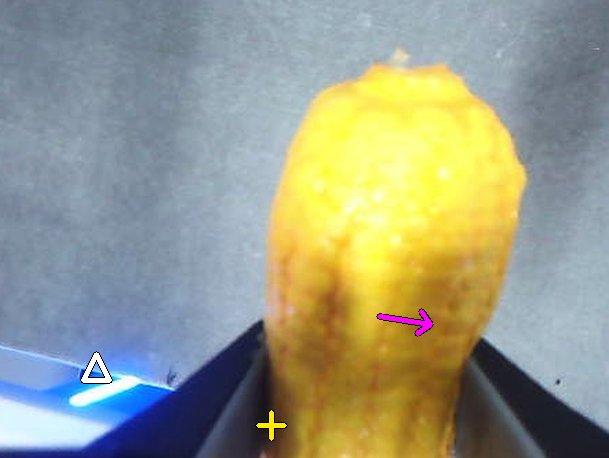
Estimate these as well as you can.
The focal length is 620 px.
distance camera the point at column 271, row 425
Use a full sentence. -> From the lens, the point at column 271, row 425 is about 0.116 meters away.
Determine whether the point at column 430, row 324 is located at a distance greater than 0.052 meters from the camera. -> Yes
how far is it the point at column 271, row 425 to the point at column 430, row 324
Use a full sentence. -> From the point at column 271, row 425 to the point at column 430, row 324 it is 0.038 meters.
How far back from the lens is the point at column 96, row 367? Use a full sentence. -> The z-distance from the camera to the point at column 96, row 367 is 0.361 meters.
